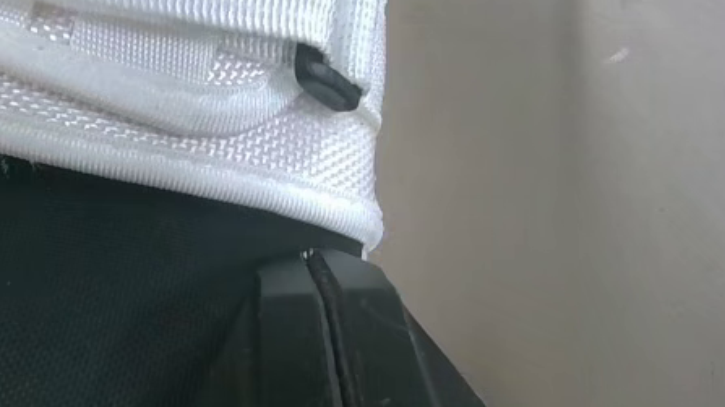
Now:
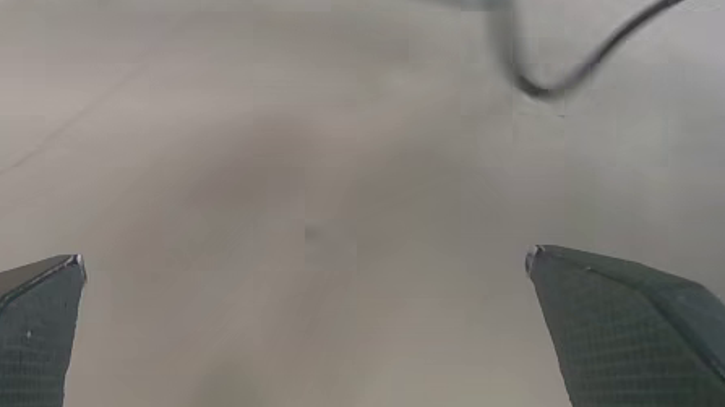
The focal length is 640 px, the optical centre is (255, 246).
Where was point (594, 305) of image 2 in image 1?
on the gripper
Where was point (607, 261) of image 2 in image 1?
on the gripper
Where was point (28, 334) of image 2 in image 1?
on the gripper
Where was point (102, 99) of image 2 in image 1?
out of view
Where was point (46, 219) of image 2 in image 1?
out of view
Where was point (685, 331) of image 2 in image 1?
on the gripper
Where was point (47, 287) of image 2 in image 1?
on the gripper
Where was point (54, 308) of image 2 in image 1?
on the gripper
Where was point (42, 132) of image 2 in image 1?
out of view
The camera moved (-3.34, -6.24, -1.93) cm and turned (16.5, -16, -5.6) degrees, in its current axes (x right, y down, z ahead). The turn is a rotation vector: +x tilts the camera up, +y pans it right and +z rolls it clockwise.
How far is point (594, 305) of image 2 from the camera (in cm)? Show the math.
Same point in image 1: it moves with the camera, so can't triangulate
Depth: about 8.3 cm
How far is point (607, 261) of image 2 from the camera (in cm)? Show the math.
Same point in image 1: it moves with the camera, so can't triangulate
Depth: about 8.5 cm
